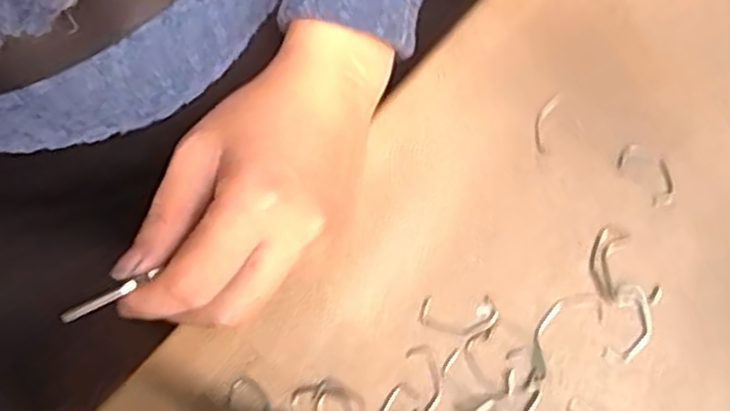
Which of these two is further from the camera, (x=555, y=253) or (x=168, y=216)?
(x=555, y=253)

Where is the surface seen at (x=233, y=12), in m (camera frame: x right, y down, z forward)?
(-0.058, -0.087, 0.317)

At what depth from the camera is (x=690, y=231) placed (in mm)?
300

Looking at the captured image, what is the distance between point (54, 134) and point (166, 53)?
65 millimetres

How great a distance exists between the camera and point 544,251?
0.993ft

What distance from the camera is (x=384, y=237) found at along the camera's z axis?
0.316 metres

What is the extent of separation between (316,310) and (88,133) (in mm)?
130

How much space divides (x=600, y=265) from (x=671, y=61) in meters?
0.107

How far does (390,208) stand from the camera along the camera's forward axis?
318mm

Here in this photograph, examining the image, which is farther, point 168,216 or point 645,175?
point 645,175

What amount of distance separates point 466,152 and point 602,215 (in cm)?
6.9

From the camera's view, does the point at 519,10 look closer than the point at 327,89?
No

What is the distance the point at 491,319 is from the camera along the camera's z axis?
0.301m

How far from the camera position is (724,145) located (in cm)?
30.4

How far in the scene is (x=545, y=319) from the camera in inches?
11.73

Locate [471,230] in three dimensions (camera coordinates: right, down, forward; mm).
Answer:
(50, 12, 309)

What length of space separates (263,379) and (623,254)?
6.72 inches

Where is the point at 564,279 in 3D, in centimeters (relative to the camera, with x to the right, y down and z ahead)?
(9.1, 3.3, 30.0)

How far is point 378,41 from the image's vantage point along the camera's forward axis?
0.974 ft

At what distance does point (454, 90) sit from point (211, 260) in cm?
14.2

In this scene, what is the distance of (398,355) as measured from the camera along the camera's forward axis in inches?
11.91
